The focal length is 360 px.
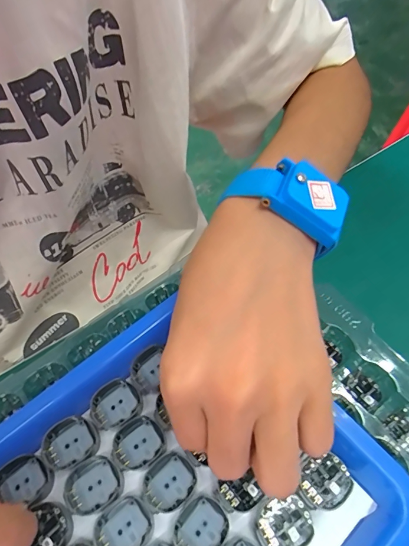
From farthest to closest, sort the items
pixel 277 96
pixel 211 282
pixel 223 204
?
pixel 277 96, pixel 223 204, pixel 211 282

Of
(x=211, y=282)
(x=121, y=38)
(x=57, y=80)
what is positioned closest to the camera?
(x=211, y=282)

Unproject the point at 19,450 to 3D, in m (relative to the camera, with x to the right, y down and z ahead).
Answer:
(-0.103, 0.099, 0.204)

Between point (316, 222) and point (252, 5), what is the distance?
15.0 cm

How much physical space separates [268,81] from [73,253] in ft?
0.700

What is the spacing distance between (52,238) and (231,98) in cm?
16.4

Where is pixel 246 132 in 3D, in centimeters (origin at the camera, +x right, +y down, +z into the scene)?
(3.3, -11.2, 28.7)

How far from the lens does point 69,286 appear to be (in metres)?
0.336

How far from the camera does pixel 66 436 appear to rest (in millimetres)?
209

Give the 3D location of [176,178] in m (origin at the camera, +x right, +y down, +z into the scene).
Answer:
(-0.022, -0.075, 0.285)

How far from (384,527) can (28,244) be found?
27.6 cm

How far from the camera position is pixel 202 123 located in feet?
0.946

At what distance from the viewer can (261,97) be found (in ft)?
0.842

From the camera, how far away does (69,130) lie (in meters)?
0.218

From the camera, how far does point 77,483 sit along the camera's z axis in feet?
0.648

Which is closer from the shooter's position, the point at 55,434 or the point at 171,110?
the point at 55,434

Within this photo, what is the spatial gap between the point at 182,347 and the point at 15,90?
15.6cm

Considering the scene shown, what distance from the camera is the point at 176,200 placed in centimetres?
32.4

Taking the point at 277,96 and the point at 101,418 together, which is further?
the point at 277,96

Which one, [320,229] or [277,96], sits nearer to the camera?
[320,229]

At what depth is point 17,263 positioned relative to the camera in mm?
270

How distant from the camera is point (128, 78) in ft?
0.777

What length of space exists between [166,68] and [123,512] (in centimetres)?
25.1
